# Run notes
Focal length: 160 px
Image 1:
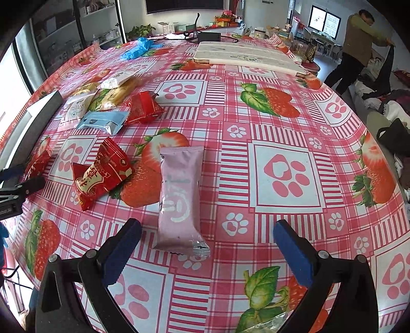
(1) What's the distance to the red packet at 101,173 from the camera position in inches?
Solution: 4.3 inches
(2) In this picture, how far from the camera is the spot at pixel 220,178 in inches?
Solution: 5.2 inches
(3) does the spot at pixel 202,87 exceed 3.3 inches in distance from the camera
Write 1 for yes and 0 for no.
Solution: 1
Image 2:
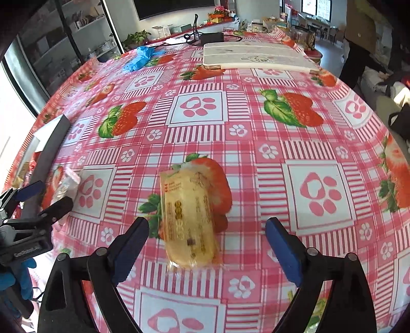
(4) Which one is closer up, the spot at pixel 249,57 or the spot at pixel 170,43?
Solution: The spot at pixel 249,57
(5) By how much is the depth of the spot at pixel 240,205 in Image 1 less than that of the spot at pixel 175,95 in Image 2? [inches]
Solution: 3.7 inches
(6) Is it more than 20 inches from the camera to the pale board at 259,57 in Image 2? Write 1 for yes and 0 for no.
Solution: 0
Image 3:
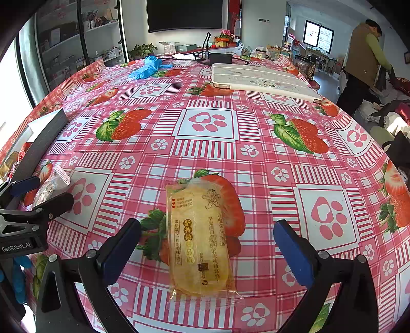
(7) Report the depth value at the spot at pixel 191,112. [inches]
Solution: 8.1 inches
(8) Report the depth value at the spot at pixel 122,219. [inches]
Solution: 4.5 inches
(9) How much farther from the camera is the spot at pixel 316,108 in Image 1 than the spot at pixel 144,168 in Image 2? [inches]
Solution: 1.3 inches
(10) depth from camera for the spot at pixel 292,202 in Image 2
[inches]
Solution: 4.7 inches
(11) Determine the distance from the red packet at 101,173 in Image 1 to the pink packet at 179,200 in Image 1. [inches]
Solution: 2.7 inches
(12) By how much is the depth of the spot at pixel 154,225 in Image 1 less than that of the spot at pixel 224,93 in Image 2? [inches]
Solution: 3.5 inches
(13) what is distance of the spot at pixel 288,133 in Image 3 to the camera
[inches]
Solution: 7.1 inches
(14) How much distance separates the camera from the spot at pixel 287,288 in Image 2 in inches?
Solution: 3.4 inches
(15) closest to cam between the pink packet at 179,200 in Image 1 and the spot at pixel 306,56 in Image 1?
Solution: The pink packet at 179,200 in Image 1
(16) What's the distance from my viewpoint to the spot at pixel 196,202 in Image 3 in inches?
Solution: 4.4 inches
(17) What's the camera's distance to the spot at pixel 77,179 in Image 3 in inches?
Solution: 5.5 inches
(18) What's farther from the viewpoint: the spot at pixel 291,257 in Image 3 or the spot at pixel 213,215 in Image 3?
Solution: The spot at pixel 213,215 in Image 3
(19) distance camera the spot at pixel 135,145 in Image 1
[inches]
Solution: 5.9 inches
